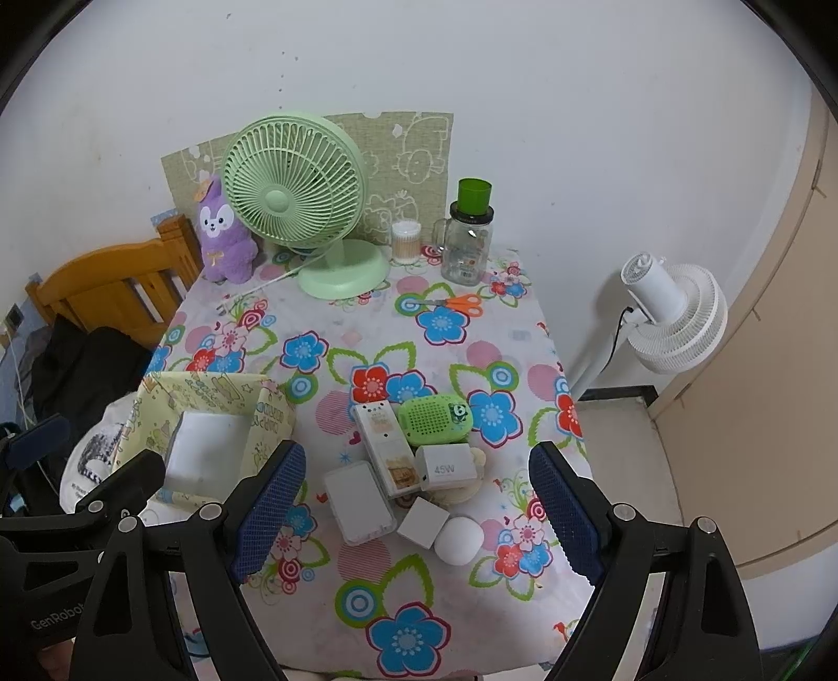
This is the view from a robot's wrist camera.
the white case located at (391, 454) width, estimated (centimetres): 5
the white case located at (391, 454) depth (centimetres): 35
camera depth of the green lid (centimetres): 44
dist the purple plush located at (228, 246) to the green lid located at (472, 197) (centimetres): 45
